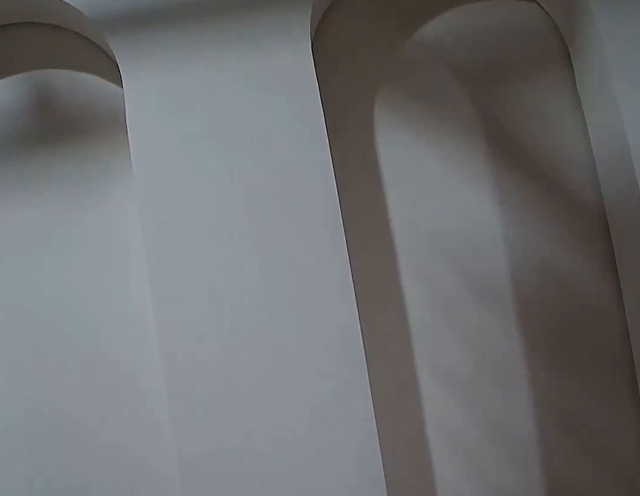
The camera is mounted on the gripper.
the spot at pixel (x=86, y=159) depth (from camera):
5.5 feet
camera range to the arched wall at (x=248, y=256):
4.7 feet
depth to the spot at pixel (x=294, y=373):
4.5 feet
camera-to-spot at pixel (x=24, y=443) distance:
4.9 feet
